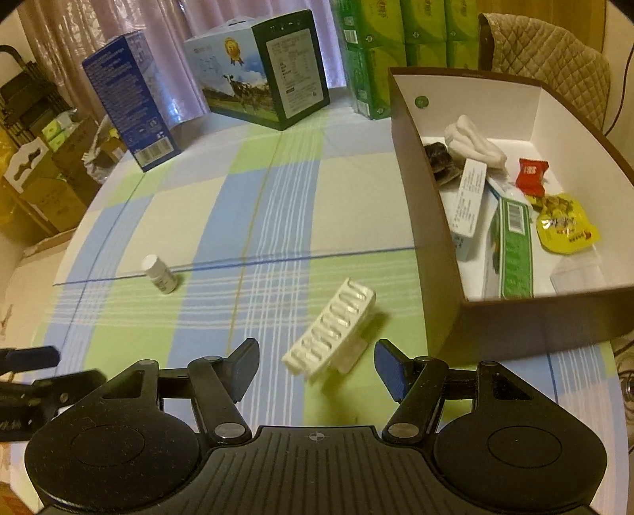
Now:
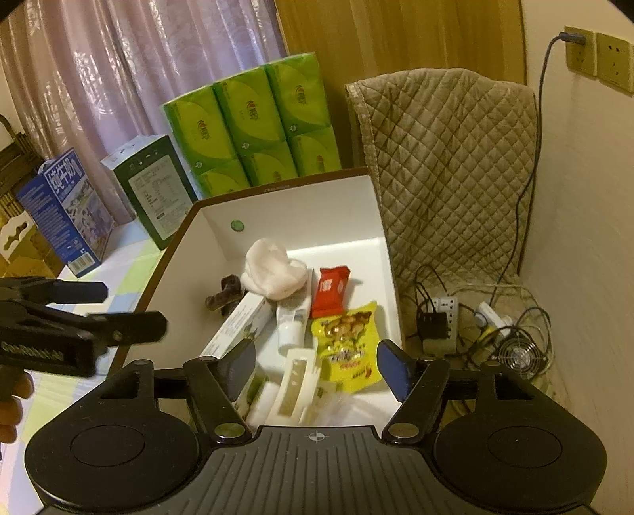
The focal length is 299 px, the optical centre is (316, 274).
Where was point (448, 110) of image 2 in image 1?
[554, 58]
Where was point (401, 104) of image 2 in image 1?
[523, 42]
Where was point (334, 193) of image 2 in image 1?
[514, 93]
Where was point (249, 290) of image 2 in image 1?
[467, 157]
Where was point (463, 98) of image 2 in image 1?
[564, 51]
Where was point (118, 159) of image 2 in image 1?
[238, 25]
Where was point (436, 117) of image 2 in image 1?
[546, 60]
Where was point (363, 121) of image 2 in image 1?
[497, 46]
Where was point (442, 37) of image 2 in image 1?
[551, 0]
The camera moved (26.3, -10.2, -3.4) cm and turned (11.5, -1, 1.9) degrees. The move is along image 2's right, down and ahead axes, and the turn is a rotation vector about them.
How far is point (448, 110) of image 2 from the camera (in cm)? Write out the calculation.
Same point in image 1: (554, 58)
Lens distortion: too large to triangulate
Depth by eye ≈ 46.3 cm
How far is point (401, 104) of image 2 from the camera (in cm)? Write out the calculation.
Same point in image 1: (523, 42)
Lens distortion: too large to triangulate
Depth by eye ≈ 46.7 cm
